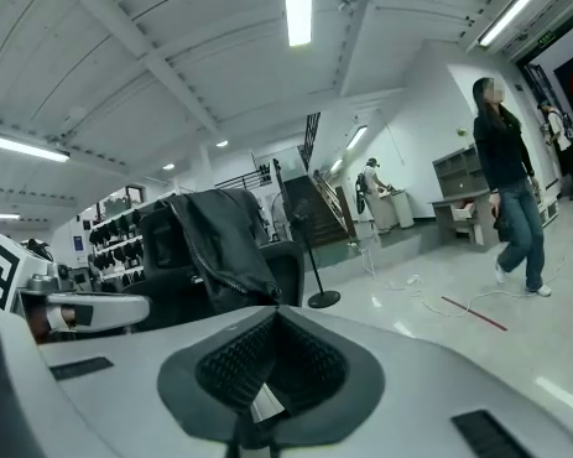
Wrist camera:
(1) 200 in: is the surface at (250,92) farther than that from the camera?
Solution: Nope.
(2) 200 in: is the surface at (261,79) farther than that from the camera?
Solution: Nope.
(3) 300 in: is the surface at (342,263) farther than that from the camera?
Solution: Nope.
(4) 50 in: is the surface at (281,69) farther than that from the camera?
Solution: Yep.
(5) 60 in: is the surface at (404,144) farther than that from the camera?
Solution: Yep.
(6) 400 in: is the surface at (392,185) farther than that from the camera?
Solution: Nope.
